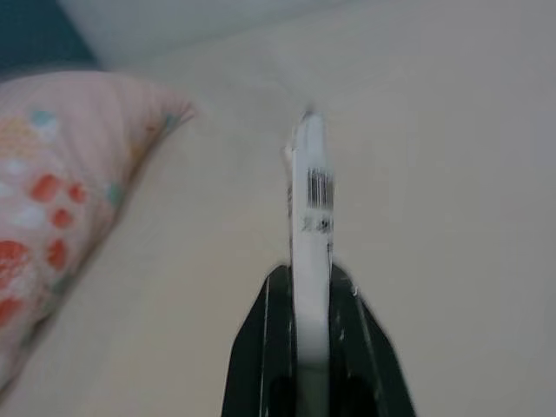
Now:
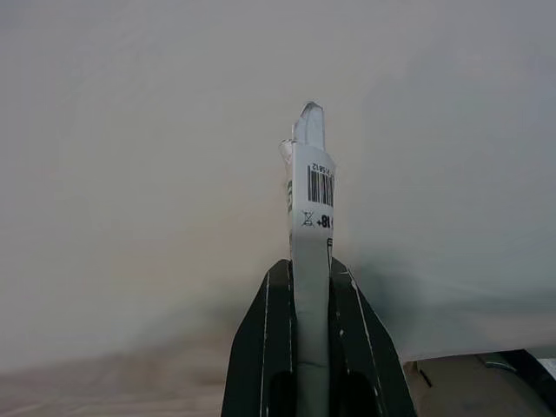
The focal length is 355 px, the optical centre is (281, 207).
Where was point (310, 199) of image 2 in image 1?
moved
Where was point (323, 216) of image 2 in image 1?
moved
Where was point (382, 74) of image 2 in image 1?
out of view
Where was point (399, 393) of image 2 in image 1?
on the gripper
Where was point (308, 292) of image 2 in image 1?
moved
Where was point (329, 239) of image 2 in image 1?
moved
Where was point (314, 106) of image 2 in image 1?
moved
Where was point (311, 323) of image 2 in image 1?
moved
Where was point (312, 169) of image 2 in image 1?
moved
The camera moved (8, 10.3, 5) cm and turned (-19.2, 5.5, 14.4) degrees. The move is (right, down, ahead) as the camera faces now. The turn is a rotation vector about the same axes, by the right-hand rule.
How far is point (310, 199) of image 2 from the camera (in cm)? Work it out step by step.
Same point in image 1: it moved, so can't triangulate
Estimated depth ≈ 8.3 cm
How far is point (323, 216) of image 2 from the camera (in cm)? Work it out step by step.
Same point in image 1: it moved, so can't triangulate
Estimated depth ≈ 8.3 cm
